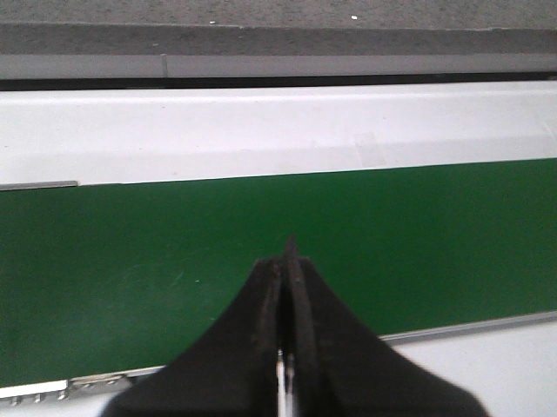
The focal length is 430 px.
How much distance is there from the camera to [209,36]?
43.7cm

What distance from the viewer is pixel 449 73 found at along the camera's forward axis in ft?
1.920

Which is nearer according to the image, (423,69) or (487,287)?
(487,287)

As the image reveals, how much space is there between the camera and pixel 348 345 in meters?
0.071

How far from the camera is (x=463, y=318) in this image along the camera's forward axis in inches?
13.74

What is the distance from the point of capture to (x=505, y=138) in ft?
1.811

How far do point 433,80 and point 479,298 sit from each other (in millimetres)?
333

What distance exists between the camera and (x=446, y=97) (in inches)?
22.49

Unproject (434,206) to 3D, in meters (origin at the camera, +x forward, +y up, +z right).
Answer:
(0.399, -0.016, 0.145)

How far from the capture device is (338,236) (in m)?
0.367

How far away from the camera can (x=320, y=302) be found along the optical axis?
0.287 ft

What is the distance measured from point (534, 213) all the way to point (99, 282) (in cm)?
39.4

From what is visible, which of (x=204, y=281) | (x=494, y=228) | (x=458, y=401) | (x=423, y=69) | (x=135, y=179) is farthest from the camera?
(x=423, y=69)

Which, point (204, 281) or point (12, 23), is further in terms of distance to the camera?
point (12, 23)

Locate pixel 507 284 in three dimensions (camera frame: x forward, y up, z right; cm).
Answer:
(37.1, -8.2, 19.7)

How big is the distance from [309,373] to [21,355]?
0.942ft

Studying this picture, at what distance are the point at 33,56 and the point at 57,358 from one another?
0.298 meters

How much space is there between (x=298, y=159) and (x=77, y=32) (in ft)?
0.826

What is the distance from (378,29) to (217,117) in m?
0.203

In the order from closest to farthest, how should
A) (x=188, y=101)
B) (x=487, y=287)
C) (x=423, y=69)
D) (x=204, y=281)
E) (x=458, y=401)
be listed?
(x=458, y=401), (x=204, y=281), (x=487, y=287), (x=188, y=101), (x=423, y=69)

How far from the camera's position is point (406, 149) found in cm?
51.5

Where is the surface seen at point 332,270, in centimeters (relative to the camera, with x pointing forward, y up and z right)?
(35.1, -6.7, 4.3)

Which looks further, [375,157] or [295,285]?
[375,157]
